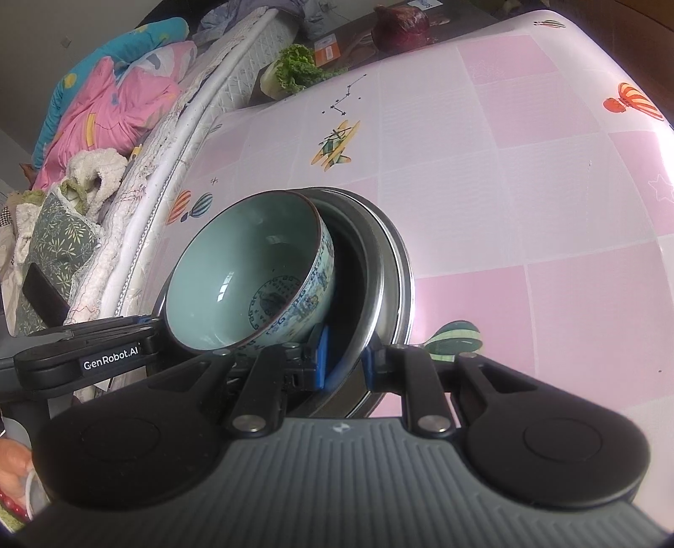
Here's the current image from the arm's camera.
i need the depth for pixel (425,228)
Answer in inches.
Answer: ~8.6 inches
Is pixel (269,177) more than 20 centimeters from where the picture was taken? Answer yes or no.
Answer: Yes
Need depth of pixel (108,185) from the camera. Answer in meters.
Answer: ~0.518 meters
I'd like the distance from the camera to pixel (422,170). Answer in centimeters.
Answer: ~24.4 centimeters
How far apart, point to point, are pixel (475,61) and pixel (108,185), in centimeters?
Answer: ~68.6 centimeters
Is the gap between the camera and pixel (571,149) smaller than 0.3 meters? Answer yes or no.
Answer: Yes
